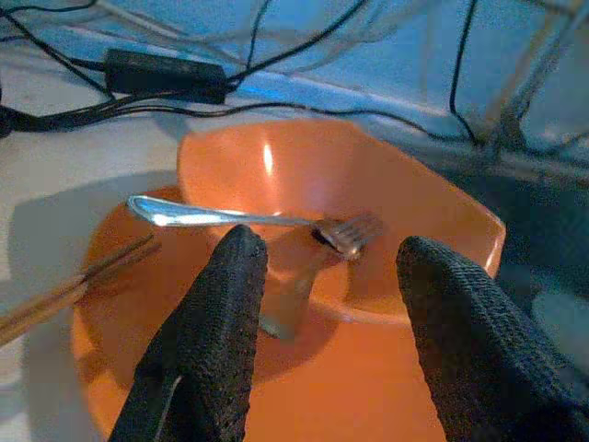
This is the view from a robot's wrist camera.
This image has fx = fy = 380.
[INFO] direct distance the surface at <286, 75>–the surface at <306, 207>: 27 centimeters
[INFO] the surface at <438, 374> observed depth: 8 centimeters
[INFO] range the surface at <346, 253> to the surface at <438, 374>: 19 centimeters
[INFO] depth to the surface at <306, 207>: 30 centimeters
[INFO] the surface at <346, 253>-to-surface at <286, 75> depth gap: 23 centimeters
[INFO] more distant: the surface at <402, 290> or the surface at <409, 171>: the surface at <409, 171>
